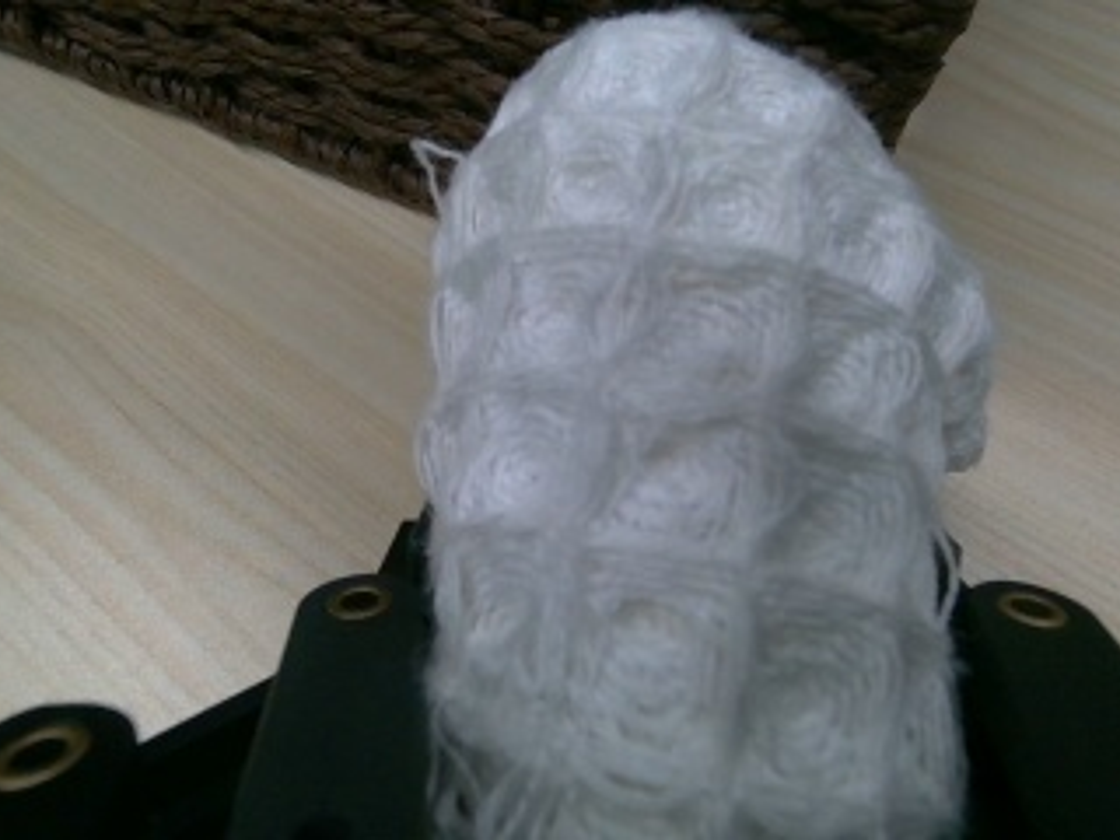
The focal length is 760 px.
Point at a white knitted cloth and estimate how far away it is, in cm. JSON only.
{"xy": [712, 327], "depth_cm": 6.6}
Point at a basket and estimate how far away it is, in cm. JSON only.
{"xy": [330, 78], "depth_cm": 14.0}
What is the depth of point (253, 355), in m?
0.146
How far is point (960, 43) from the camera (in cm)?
18.4
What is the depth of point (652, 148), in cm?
7.0
